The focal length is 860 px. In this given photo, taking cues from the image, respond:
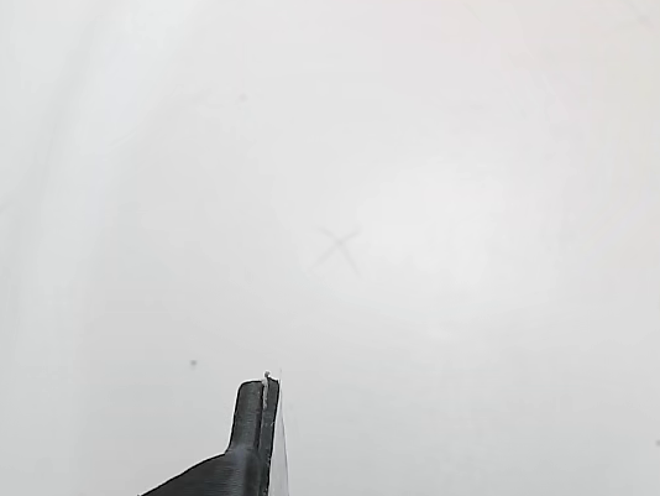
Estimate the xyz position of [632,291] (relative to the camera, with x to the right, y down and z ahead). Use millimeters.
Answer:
(110, 16, 296)

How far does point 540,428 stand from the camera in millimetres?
272

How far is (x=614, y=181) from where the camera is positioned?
1.031 feet

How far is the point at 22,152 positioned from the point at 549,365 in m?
0.205

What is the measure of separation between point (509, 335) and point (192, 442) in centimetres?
11.2

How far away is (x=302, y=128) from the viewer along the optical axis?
1.020 ft

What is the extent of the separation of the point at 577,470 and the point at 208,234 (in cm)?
14.9

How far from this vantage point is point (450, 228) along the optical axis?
29.9 centimetres

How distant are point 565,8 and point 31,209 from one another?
0.238 metres

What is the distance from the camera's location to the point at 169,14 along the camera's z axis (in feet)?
1.079

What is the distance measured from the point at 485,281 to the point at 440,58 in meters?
0.095

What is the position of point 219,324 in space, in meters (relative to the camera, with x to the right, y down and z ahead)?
(-0.036, 0.025, 0.278)

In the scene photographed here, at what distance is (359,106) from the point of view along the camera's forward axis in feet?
1.040

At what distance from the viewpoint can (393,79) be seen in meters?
0.324

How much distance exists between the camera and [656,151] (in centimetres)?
32.2

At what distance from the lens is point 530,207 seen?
0.306m

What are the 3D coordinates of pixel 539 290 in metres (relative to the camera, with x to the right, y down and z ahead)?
(0.073, 0.015, 0.293)

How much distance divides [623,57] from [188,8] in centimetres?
18.5
